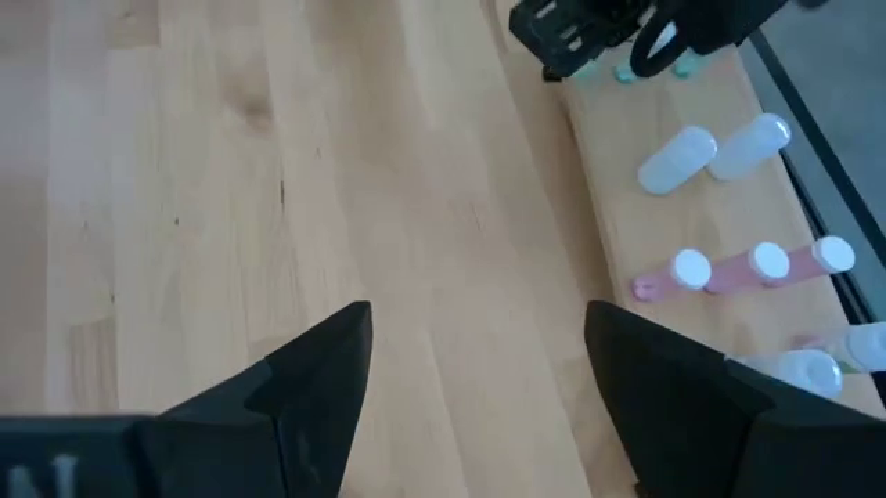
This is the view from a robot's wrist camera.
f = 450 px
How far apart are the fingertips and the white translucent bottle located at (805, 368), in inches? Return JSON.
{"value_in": 11.7}
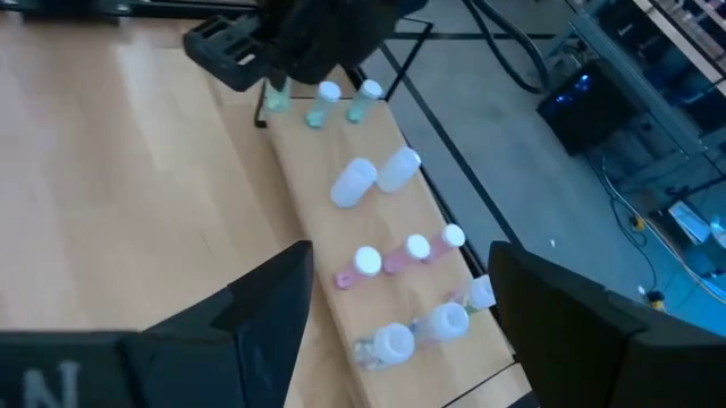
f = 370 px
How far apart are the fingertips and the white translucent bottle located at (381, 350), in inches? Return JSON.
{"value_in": 9.3}
